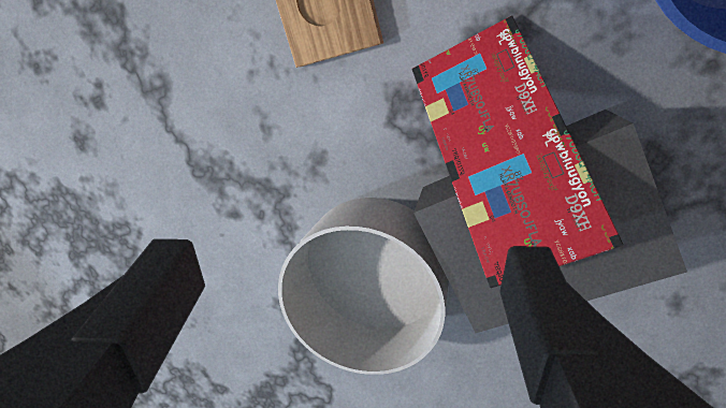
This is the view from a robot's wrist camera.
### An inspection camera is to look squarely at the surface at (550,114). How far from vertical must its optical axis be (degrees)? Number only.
34

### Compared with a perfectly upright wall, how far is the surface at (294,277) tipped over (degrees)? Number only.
0

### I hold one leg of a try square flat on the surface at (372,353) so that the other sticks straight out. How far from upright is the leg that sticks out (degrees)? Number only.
90

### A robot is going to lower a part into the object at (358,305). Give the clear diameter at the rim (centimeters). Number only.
12

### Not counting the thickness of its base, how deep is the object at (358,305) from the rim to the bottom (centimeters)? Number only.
5

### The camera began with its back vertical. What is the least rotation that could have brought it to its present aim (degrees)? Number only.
64

